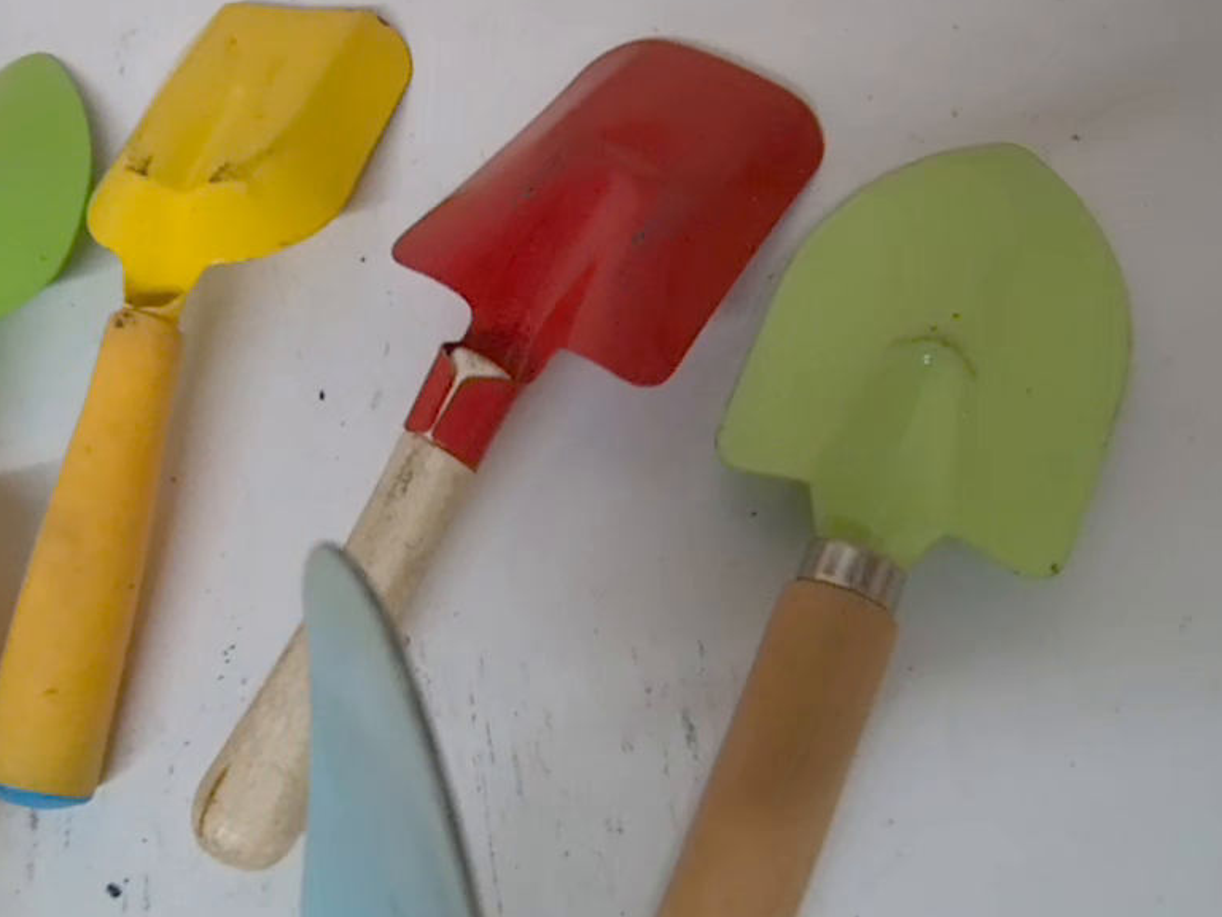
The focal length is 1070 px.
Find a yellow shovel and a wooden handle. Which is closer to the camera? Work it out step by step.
Yellow shovel: pixel (249, 147), depth: about 25.4 cm
Wooden handle: pixel (769, 798), depth: about 19.3 cm
Comparison: 19.3 < 25.4
Closer to the camera: wooden handle
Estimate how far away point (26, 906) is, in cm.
23.6
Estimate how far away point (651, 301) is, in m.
0.22
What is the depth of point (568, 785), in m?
0.22
